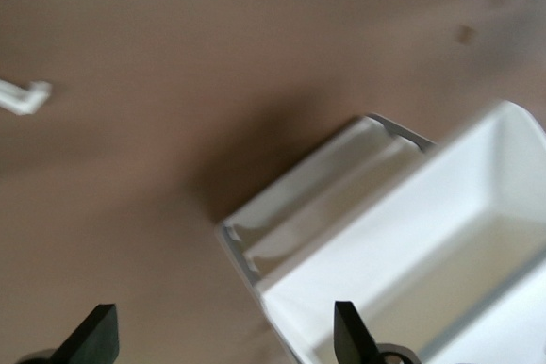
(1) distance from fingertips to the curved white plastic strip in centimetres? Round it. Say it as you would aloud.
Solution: Twenty-seven centimetres.
